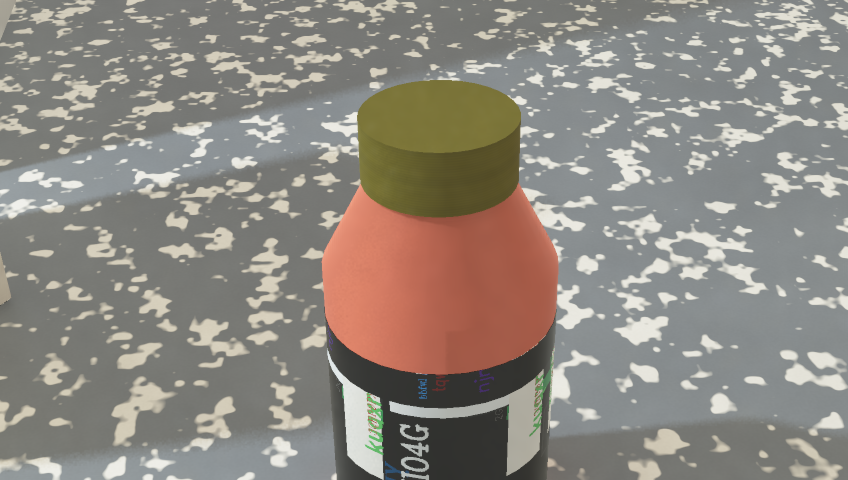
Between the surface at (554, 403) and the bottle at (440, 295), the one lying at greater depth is the surface at (554, 403).
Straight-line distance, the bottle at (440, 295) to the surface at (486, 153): twenty-seven millimetres.
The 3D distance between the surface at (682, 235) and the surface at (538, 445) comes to one hundred fifty millimetres.
